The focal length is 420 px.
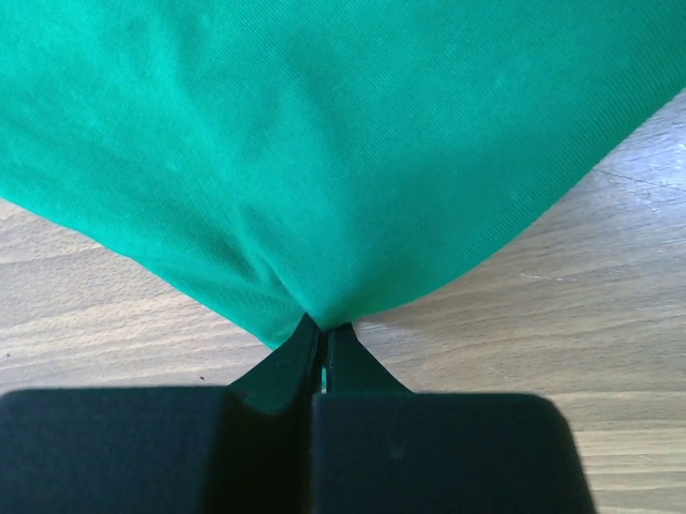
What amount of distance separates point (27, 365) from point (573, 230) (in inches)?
10.87

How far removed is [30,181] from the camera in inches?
5.97

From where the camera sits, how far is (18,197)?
0.155m

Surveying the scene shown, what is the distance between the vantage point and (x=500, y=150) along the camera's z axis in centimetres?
10.5

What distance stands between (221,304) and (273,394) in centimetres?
9.0

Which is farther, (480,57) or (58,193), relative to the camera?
(58,193)

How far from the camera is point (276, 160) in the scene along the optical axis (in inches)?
4.86

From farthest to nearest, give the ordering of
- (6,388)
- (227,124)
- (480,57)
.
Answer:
(6,388) → (227,124) → (480,57)

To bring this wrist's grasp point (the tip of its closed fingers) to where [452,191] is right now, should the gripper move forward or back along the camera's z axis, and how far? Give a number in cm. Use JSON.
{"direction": "back", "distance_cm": 3.6}

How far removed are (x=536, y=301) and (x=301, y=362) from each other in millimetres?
78

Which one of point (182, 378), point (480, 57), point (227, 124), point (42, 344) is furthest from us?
point (42, 344)

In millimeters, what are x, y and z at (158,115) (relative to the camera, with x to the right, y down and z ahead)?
(-59, -47, 131)

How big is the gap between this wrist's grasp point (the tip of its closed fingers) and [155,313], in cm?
8.3

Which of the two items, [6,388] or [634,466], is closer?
[634,466]

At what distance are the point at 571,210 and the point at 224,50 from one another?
0.105m

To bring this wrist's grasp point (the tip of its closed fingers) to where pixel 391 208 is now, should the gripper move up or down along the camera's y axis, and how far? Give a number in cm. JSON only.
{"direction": "up", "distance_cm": 3.2}

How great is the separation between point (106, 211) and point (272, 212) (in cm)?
6.6

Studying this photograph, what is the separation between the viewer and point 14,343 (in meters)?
0.224

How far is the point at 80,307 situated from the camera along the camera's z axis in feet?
0.638

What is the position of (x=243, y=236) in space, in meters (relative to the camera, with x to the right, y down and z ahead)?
(-0.034, -0.009, 0.139)

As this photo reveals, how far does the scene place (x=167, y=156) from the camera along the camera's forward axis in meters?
0.137

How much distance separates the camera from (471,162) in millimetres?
109

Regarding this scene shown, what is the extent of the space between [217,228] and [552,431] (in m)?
0.128

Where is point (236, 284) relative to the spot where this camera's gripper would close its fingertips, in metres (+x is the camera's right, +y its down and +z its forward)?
(-0.034, -0.009, 0.001)

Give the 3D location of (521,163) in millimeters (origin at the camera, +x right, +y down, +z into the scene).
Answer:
(44, -25, 105)

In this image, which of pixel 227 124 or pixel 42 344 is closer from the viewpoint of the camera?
pixel 227 124

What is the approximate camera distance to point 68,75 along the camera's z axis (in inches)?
5.29
